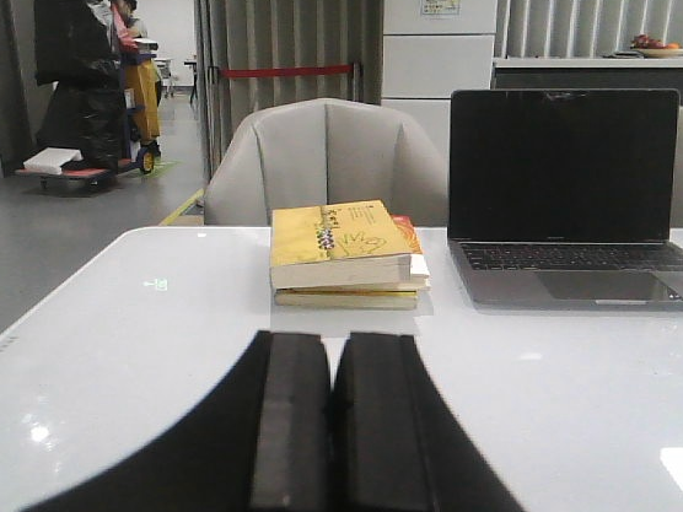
1. The point at x=585, y=440 or the point at x=143, y=352, which one's closer?
the point at x=585, y=440
2. Give the range difference of the point at x=628, y=414 relative to the point at x=429, y=467. [centimeters]
approximately 38.8 cm
3. The point at x=149, y=370 from the point at x=460, y=334, distance (centimeters)?
approximately 29.0 cm
4. I'd like the distance from the camera to the point at x=460, y=334. [centimeters]
approximately 58.9 cm
5. how far away is the point at x=149, y=370 from the camera in this shot
[centimeters]
approximately 53.0 cm
6. Camera distance of the point at x=550, y=357 (centimeters)?
approximately 54.7 cm
